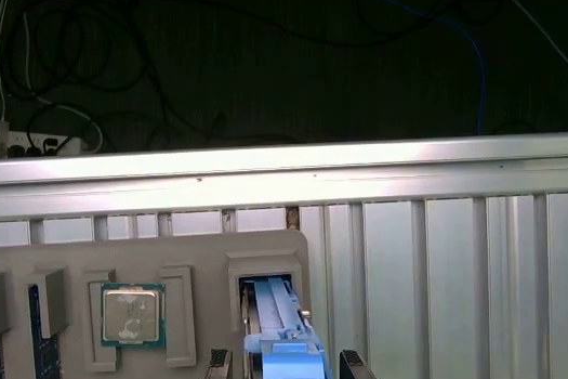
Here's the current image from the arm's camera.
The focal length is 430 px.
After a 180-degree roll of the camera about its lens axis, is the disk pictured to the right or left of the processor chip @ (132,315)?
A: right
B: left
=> B
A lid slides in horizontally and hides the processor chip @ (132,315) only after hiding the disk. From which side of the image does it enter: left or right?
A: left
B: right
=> B
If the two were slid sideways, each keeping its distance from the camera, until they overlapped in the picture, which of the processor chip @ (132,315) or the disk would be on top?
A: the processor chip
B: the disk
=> B
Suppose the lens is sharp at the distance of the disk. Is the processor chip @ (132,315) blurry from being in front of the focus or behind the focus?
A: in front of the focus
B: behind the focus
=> B
